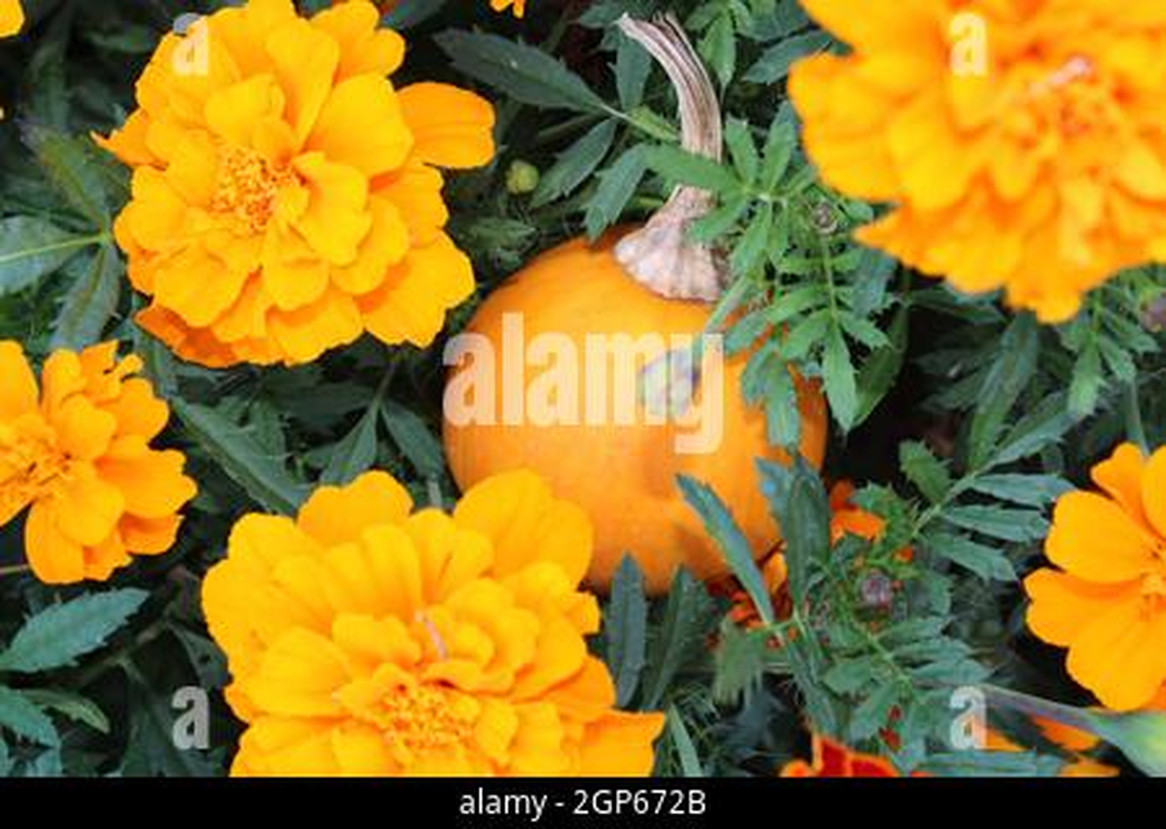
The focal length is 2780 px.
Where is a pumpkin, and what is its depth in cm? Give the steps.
Position in the image: (662, 345)
Endpoints: (605, 589), (630, 24)
Size in pixels = √((630 − 605)² + (589 − 24)²) = 566 px
True size ≈ 10.3 cm
Depth = focal length × true size ÷ size in pixels = 2780 × 10.3 ÷ 566 = 50.6 cm
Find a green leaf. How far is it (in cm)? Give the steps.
Position in the image: (519, 71)
Endpoints: (436, 37), (610, 110)
Size in pixels = √((610 − 436)² + (110 − 37)²) = 189 px
True size ≈ 3.5 cm
Depth = focal length × true size ÷ size in pixels = 2780 × 3.5 ÷ 189 = 51.5 cm
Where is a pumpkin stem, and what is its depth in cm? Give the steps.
Position in the image: (687, 203)
Endpoints: (669, 14), (680, 299)
Size in pixels = √((680 − 669)² + (299 − 14)²) = 285 px
True size ≈ 5.2 cm
Depth = focal length × true size ÷ size in pixels = 2780 × 5.2 ÷ 285 = 50.7 cm
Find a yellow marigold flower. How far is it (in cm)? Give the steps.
Position in the image: (421, 638)
Endpoints: (203, 602), (659, 716)
Size in pixels = √((659 − 203)² + (716 − 602)²) = 470 px
True size ≈ 7.6 cm
Depth = focal length × true size ÷ size in pixels = 2780 × 7.6 ÷ 470 = 45.0 cm
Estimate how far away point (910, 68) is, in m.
0.401
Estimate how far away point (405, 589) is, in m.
0.449
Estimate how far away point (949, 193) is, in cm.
39.5
